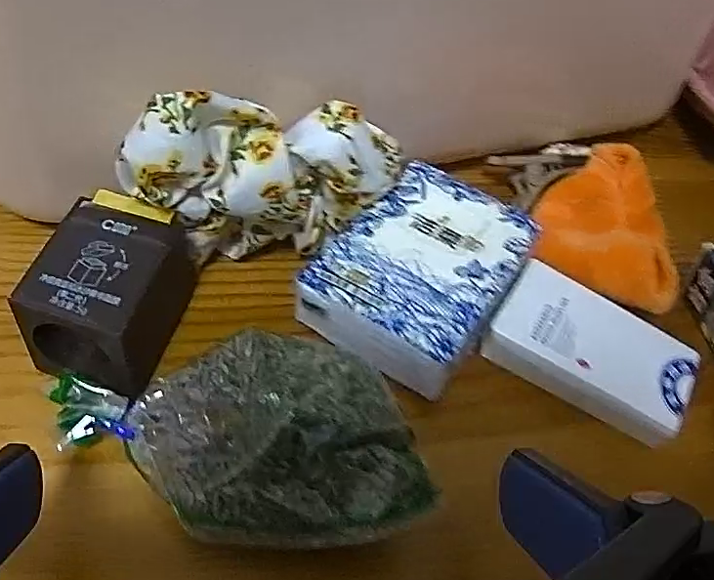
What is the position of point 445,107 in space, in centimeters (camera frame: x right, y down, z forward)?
(3.1, -6.2, 24.1)

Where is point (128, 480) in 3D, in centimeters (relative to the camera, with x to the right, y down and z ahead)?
(-5.8, 5.0, 17.8)

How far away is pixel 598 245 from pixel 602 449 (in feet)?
0.208

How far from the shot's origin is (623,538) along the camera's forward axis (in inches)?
3.38

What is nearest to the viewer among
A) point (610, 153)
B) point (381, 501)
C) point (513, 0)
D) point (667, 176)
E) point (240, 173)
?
point (381, 501)

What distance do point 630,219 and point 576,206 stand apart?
1.9 centimetres

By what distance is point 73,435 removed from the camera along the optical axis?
0.170m

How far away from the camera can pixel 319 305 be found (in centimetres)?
20.0

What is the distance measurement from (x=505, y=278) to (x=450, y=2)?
0.083 metres

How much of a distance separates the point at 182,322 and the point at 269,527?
7.5cm

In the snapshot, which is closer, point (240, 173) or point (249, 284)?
point (240, 173)

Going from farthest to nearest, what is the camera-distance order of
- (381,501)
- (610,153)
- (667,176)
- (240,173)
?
(667,176)
(610,153)
(240,173)
(381,501)

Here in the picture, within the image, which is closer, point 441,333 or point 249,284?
point 441,333

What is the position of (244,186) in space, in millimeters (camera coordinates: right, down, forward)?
(-28, -26, 180)

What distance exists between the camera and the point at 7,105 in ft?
0.564

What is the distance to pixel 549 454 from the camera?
0.649ft

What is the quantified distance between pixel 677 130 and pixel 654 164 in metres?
0.035

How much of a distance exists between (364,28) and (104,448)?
0.140 m

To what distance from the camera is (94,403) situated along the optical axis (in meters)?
0.175

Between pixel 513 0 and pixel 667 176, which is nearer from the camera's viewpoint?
pixel 513 0

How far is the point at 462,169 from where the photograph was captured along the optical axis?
269 mm

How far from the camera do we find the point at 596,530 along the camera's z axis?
0.331ft

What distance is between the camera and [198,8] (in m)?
0.178
